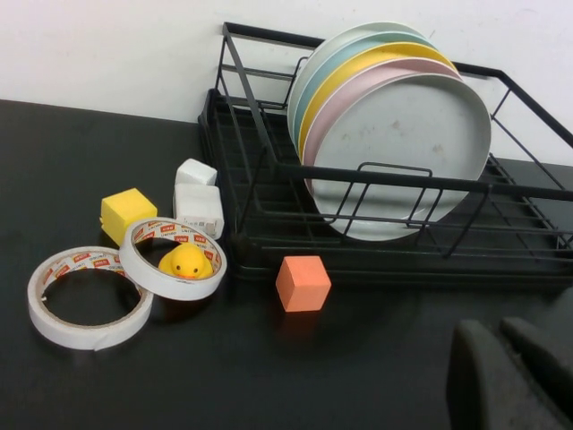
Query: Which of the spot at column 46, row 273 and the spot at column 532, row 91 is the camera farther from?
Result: the spot at column 532, row 91
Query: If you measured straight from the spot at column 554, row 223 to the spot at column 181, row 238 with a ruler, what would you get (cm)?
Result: 52.0 centimetres
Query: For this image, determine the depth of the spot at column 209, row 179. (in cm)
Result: 59.1 centimetres
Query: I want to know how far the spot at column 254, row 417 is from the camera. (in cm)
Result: 41.0 centimetres
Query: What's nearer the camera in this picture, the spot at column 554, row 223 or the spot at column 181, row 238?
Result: the spot at column 181, row 238
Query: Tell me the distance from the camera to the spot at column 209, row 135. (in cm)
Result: 69.7 centimetres
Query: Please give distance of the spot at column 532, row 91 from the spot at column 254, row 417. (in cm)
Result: 72.3 centimetres
